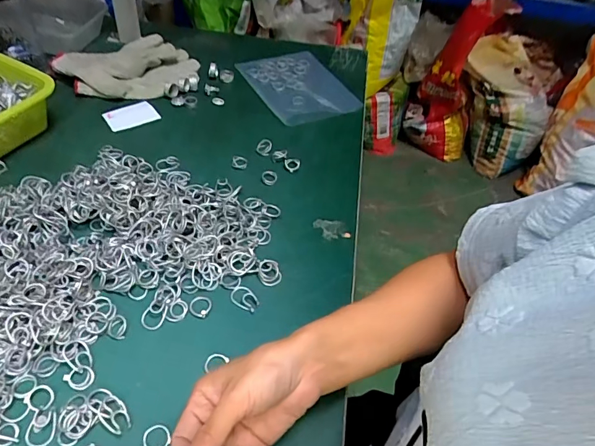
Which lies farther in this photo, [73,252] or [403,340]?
[73,252]

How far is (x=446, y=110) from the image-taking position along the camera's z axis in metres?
1.714

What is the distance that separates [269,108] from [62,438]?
52.1 centimetres

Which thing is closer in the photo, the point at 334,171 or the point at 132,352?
the point at 132,352

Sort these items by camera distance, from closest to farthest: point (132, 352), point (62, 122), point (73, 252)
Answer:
point (132, 352) < point (73, 252) < point (62, 122)

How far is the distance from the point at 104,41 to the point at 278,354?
0.778 metres

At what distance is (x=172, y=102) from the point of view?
680mm

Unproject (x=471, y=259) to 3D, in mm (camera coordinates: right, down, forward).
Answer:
(146, 31, 373)

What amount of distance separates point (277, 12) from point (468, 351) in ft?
5.014

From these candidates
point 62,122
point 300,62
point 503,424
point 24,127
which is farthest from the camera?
point 300,62

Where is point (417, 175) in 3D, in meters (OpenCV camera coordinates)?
(0.470, -0.188, 1.726)

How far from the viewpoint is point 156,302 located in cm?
42.9

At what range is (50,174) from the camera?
54.5 cm

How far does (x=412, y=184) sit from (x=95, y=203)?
142.4 centimetres

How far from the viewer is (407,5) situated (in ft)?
4.712

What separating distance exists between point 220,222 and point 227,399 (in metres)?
0.255

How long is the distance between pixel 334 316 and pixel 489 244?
13.8 cm

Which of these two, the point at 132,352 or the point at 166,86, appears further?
the point at 166,86

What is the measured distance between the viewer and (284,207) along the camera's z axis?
0.537 m

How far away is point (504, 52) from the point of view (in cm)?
179.0

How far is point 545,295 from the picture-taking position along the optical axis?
0.787ft

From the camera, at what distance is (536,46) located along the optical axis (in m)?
1.768

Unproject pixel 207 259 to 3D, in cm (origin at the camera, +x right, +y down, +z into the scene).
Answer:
(-9.9, 4.0, 45.9)
